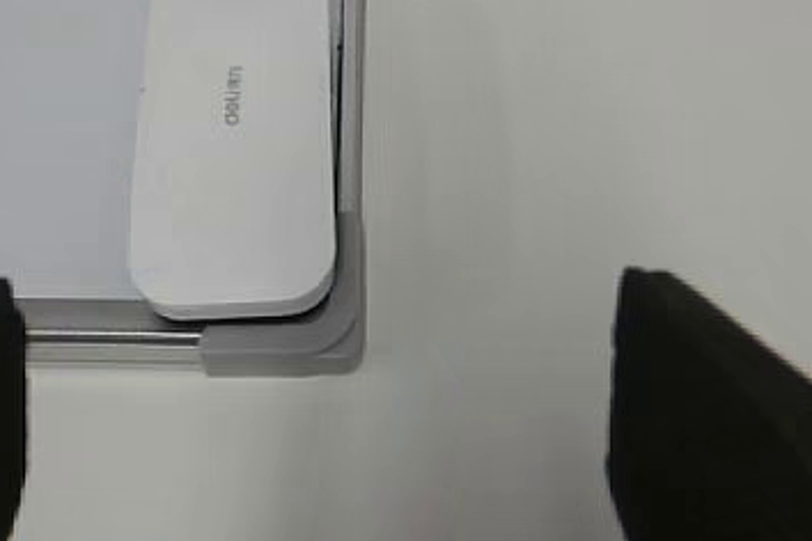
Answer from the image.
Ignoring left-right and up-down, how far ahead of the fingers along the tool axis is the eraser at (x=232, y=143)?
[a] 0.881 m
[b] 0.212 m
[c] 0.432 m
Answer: [b]
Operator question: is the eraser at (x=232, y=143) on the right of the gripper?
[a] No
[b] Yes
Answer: [a]
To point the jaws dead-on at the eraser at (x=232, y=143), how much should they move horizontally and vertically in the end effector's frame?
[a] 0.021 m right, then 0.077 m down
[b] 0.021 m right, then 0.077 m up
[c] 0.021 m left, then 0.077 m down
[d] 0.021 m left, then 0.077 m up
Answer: [c]
